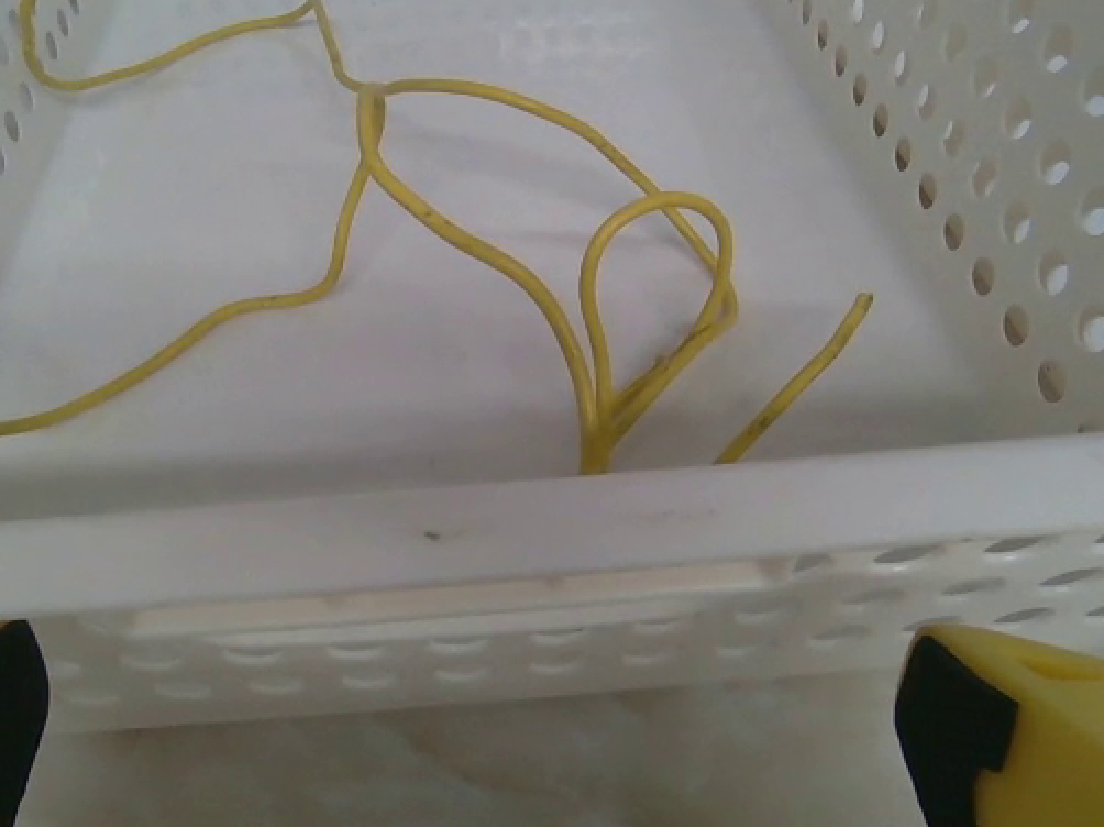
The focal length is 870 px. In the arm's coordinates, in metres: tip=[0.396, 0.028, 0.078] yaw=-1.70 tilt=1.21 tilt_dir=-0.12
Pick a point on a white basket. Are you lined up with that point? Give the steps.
White basket: pixel (834, 27)
Going straight down, the gripper lands at: (467, 663)
Gap right in the picture: about 0.105 m
Gap up in the picture: about 0.198 m
Picture right, in the arm's axes = (cos(yaw), sin(yaw)) = (cos(-1.70), sin(-1.70)) = (-0.129, -0.992)
Picture up, in the arm's axes = (-sin(yaw), cos(yaw)) = (0.992, -0.129)
Move = gap right * picture right + gap up * picture up = 0.105 * (-0.129, -0.992) + 0.198 * (0.992, -0.129) = (0.183, -0.130) m
Target = tip + move = (0.396, 0.028) + (0.183, -0.130) = (0.579, -0.102) m
Length of the move = sqrt(0.183^2 + (-0.130)^2) = 0.224 m
Lined up (within 0.02 m)? 0.224 >= 0.02, so no
